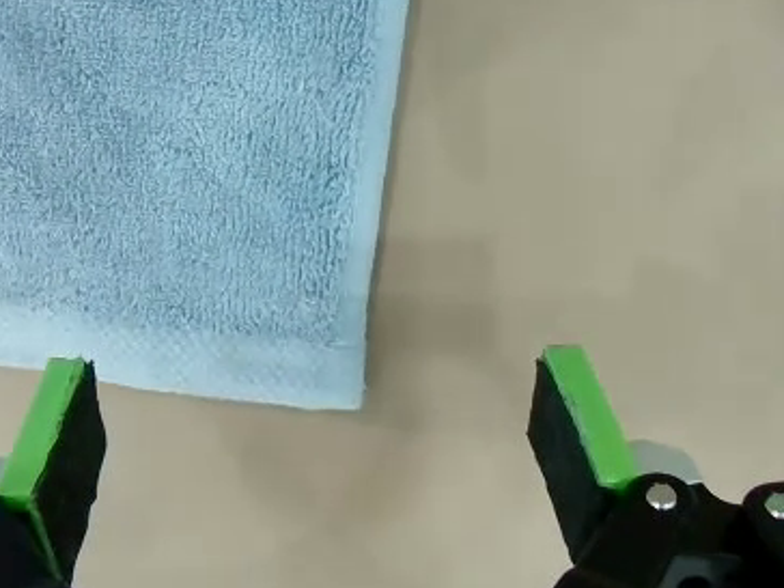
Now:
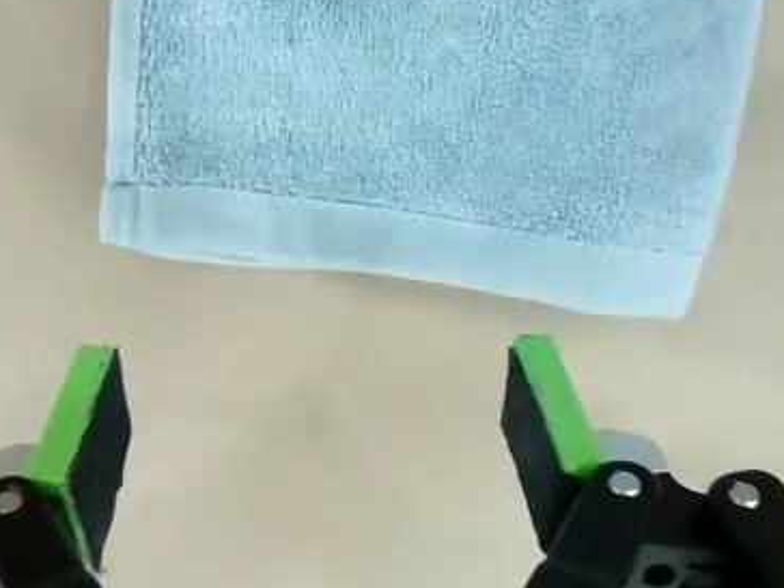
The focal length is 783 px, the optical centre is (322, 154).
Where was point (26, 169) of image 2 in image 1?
out of view
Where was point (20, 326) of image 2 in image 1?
out of view
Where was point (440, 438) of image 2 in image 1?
out of view
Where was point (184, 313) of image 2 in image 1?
out of view
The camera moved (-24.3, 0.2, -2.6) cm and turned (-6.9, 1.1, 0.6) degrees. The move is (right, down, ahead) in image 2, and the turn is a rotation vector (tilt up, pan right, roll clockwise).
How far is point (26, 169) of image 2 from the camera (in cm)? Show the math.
Match in image 1: out of view, so can't triangulate
Estimated depth ≈ 20.4 cm
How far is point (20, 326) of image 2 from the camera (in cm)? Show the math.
Match in image 1: out of view, so can't triangulate
Estimated depth ≈ 22.0 cm
